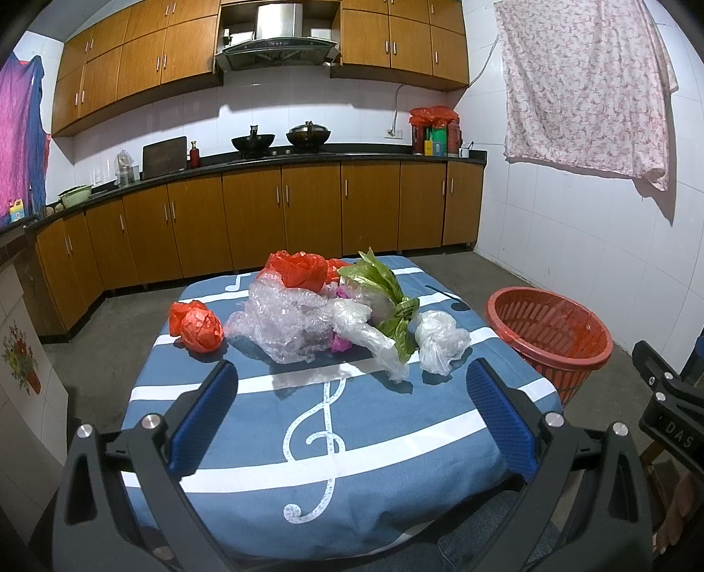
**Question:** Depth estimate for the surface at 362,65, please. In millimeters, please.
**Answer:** approximately 1502 mm

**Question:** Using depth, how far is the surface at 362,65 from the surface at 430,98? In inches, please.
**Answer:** approximately 32.8 in

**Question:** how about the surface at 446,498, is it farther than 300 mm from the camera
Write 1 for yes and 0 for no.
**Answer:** 0

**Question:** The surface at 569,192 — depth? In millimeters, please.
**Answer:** approximately 1162 mm

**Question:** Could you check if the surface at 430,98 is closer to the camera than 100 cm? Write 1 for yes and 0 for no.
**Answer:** 0

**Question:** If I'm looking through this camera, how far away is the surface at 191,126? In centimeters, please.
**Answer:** approximately 163.9 cm

